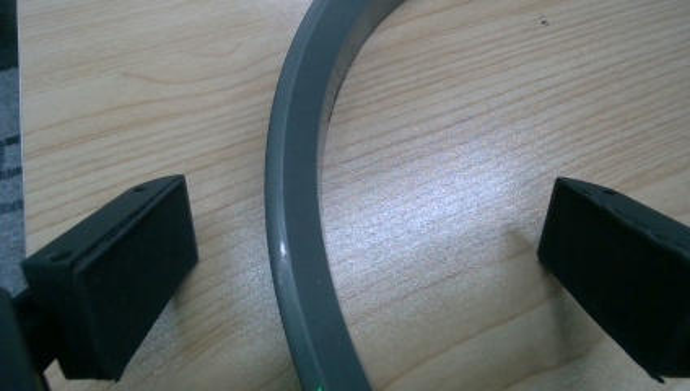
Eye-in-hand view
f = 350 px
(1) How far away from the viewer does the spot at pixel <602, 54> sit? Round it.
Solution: 0.13 m
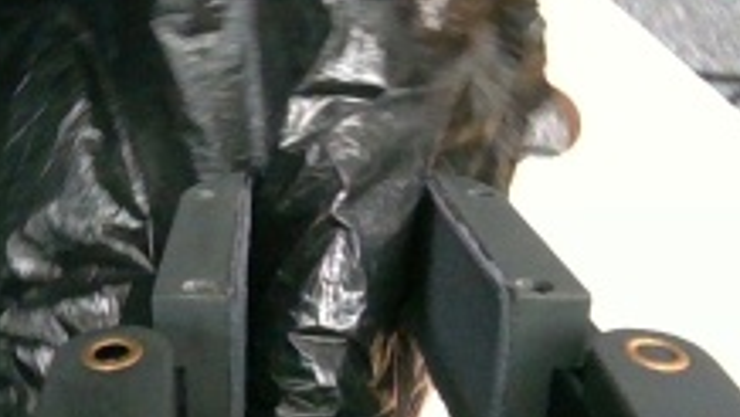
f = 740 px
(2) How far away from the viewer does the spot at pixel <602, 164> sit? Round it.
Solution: 0.41 m
